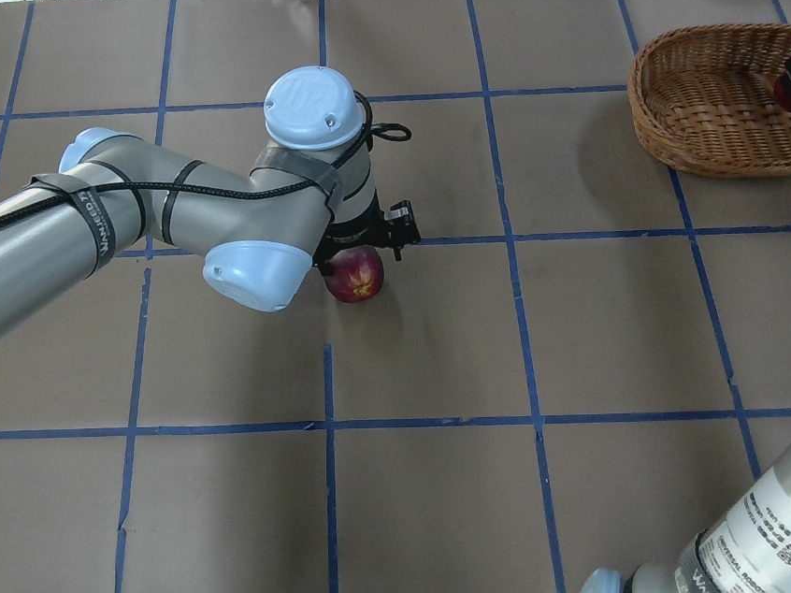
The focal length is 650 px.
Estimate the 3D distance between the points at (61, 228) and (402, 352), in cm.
49.7
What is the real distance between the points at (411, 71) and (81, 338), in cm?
61.3
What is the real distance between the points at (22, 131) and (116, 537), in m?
0.60
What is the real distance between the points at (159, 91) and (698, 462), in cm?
87.5
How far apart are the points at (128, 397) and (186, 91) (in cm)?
46.8
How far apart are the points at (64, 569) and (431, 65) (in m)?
0.83
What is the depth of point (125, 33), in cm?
105.9
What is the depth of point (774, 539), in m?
0.41
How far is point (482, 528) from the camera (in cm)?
73.2
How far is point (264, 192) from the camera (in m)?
0.50
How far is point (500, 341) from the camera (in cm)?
81.7
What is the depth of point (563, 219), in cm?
87.8
